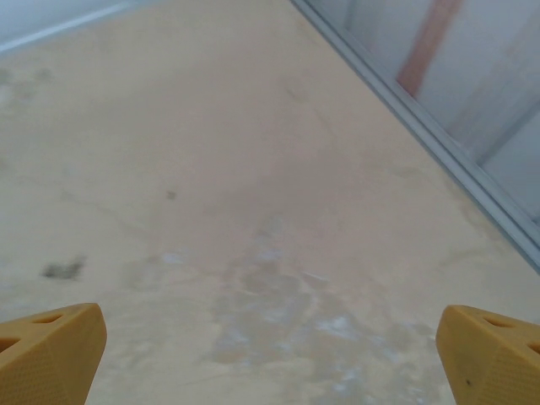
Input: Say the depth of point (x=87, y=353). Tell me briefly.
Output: It's 0.088 meters away.
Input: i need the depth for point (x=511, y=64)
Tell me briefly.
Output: I'd estimate 0.267 meters.
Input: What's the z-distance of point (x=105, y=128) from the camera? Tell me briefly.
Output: Somewhere near 0.316 meters.
